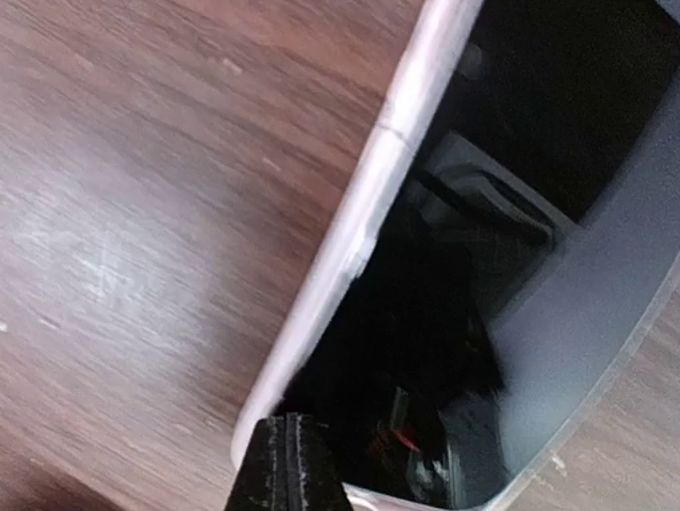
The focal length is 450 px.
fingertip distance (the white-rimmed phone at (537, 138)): 84 mm.
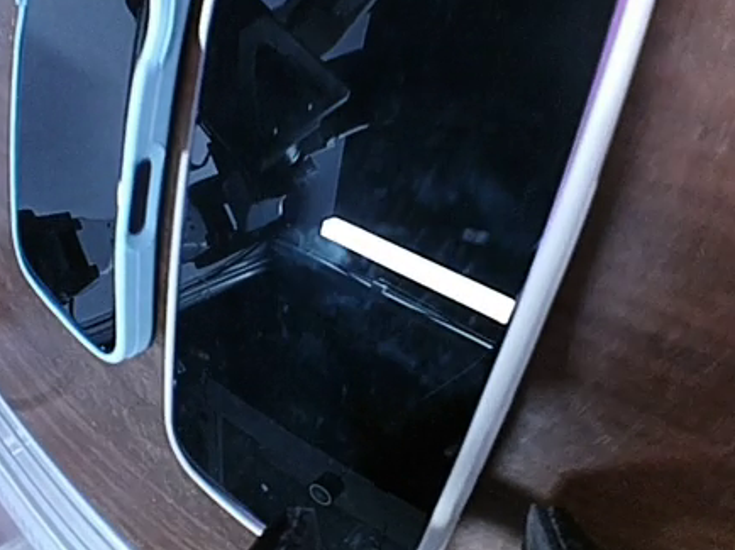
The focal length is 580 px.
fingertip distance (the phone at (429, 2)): 90 mm.
